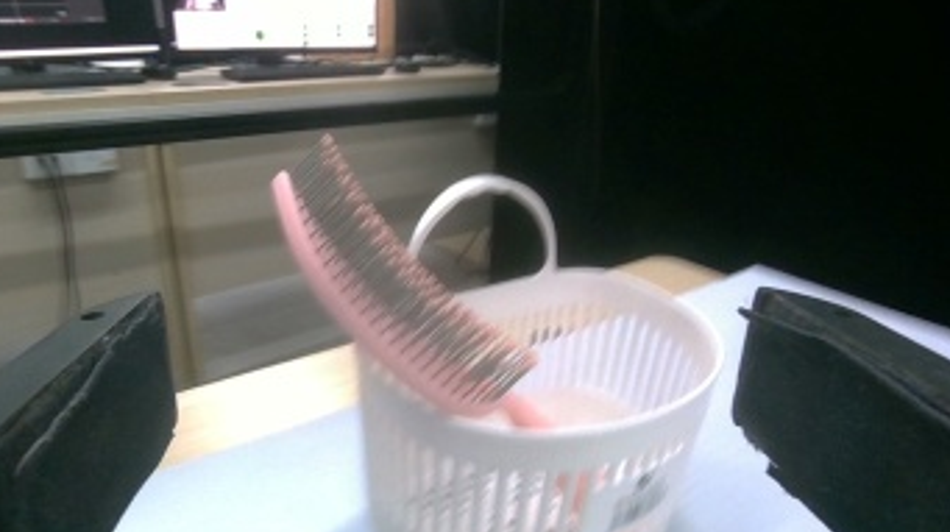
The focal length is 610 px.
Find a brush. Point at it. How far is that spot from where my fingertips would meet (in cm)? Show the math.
Where the fingertips would meet: pixel (445, 316), depth ≈ 11.4 cm
Brush: pixel (402, 282), depth ≈ 20.2 cm
Forward = object depth - fingertip depth = 20.2 - 11.4 = 8.8 cm
Right of the fingertips ≈ -0.7 cm
Down from the fingertips ≈ -0.5 cm
Straight-line distance = √(forward² + right² + down²) = √(8.8² + (-0.7)² + (-0.5)²) = 8.8 cm
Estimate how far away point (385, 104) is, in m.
1.165
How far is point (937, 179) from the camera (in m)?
0.941
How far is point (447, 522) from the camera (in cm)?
23.1
